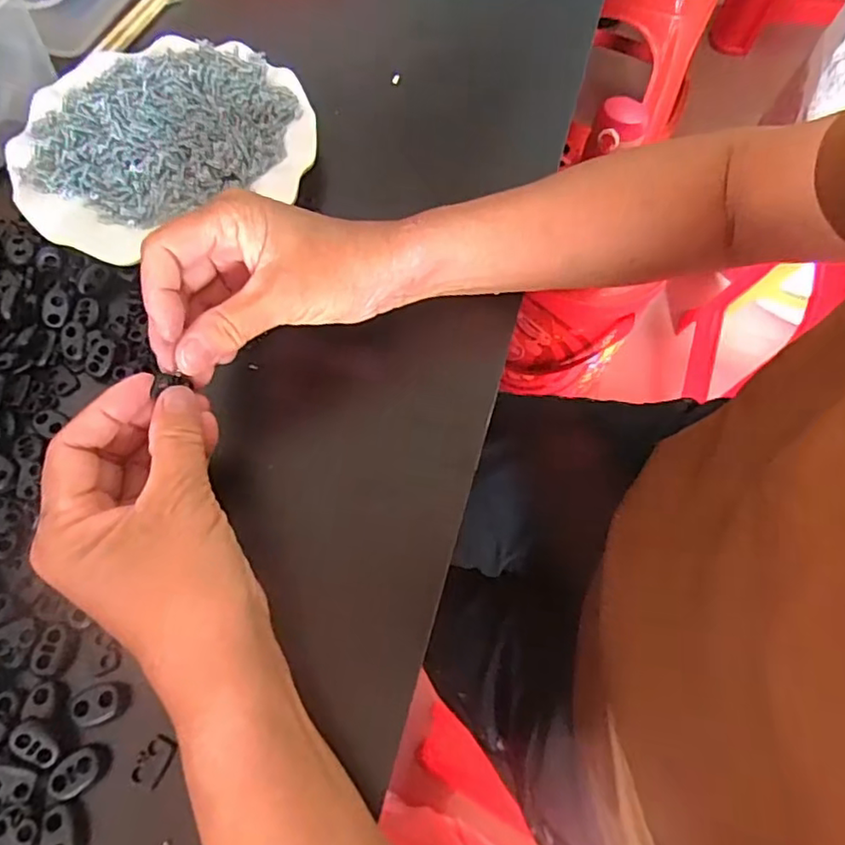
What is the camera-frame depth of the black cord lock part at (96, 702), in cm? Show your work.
Edges: (69, 702), (129, 702)
Physical size across the line of sight ~ 2.6 cm
Size in the image = 129 - 69 = 60 px
Focal length ~ 620 px
Distance from the camera = focal length * physical size / size in the image = 620 * 2.6 / 60 = 26.9 cm
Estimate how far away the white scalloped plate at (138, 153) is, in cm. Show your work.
Edges: (4, 151), (317, 151)
Physical size across the line of sight ~ 20.3 cm
Size in the image = 317 - 4 = 313 px
Distance from the camera = focal length * physical size / size in the image = 620 * 20.3 / 313 = 40.2 cm
